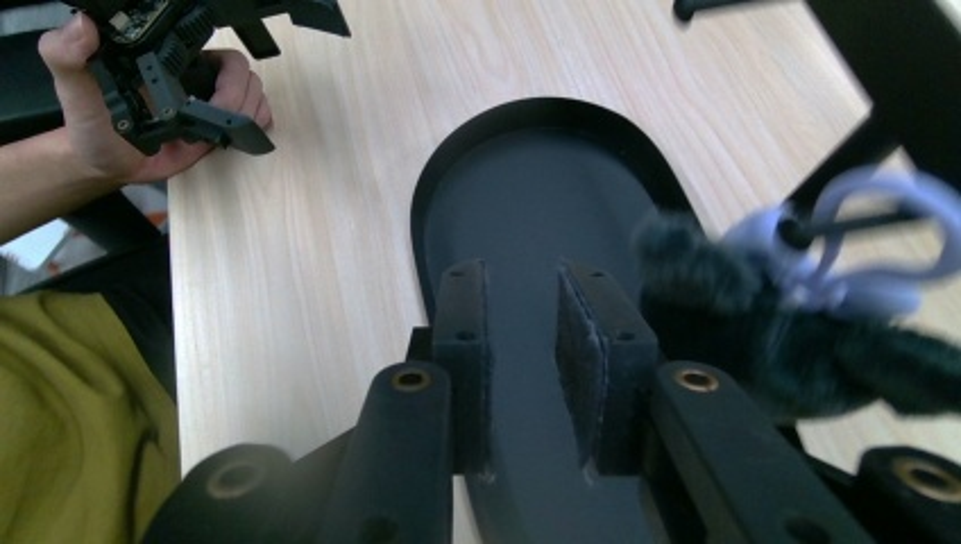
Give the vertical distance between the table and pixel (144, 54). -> 10.1cm
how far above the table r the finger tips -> 17.3cm
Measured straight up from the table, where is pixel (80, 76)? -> 9.4cm
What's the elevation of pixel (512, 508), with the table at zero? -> 0.0cm
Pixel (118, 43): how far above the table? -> 10.6cm
